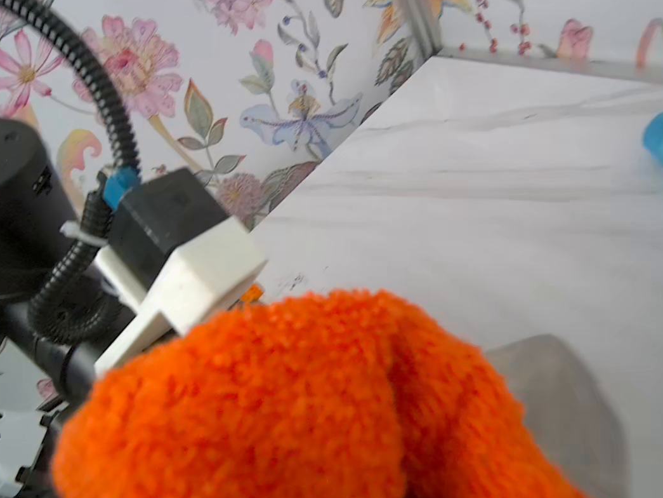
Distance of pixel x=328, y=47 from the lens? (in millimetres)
approx. 757 mm
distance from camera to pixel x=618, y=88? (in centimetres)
approx. 53.4 cm
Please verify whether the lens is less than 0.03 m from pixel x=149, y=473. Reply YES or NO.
NO
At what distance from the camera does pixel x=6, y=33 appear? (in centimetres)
approx. 52.8 cm
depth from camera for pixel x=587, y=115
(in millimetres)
approx. 531 mm
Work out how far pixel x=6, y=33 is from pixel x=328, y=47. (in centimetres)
approx. 47.3 cm
